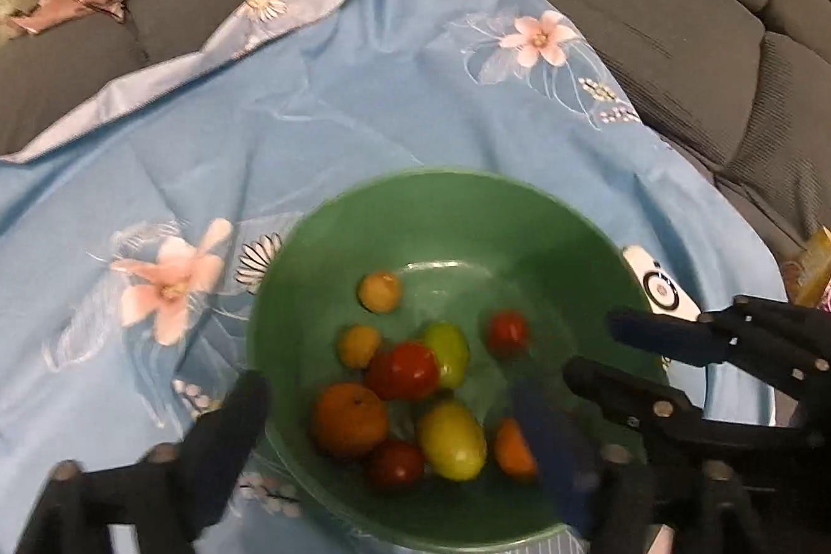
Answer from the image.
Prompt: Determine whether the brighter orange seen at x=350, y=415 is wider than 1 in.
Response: yep

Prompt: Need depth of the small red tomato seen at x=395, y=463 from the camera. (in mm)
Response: about 180 mm

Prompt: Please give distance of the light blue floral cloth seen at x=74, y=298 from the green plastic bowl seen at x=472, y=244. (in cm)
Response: about 32.5 cm

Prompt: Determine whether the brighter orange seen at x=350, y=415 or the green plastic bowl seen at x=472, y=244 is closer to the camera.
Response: the brighter orange

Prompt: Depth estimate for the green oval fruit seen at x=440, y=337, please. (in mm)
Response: about 216 mm

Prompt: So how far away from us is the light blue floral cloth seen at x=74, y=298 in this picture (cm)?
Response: about 23.7 cm

